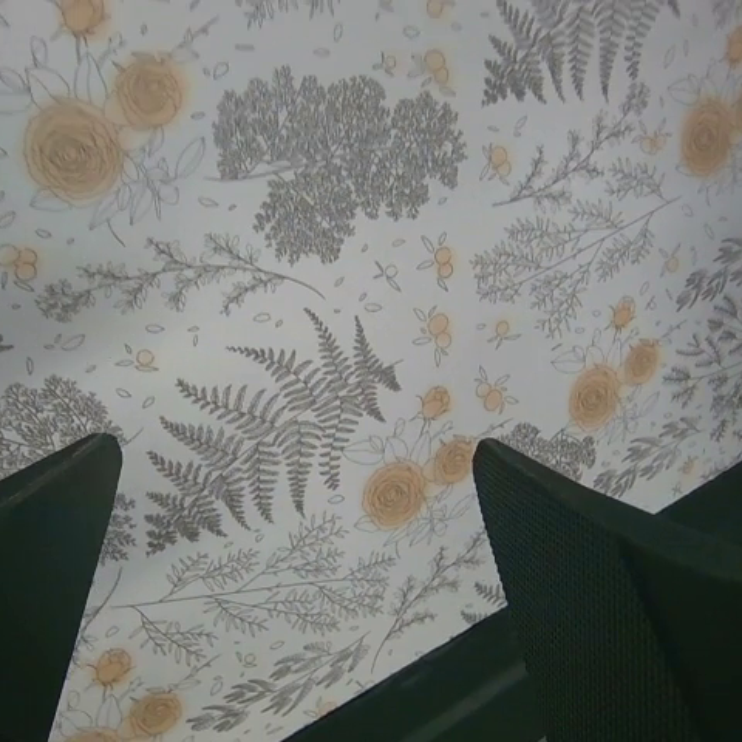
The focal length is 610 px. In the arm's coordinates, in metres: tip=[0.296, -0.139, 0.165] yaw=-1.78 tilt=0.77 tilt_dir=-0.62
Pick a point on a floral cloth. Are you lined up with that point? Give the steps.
Floral cloth: at (297, 246)
Where the gripper would land if lowered vertically: (181, 359)
Gap right in the image ≈ 0.057 m
Gap up in the image ≈ 0.053 m
Image right, in the arm's axes = (cos(yaw), sin(yaw)) = (cos(-1.78), sin(-1.78)) = (-0.208, -0.978)
Image up, in the arm's axes = (-sin(yaw), cos(yaw)) = (0.978, -0.208)
Move = gap right × image right + gap up × image up = 0.057 × (-0.208, -0.978) + 0.053 × (0.978, -0.208) = (0.040, -0.067) m
New position = tip + move = (0.296, -0.139) + (0.040, -0.067) = (0.336, -0.206) m
Length of the move = √(0.040² + (-0.067)²) = 0.078 m
Lined up (within 0.02 m)? 0.078 ≥ 0.02, so no
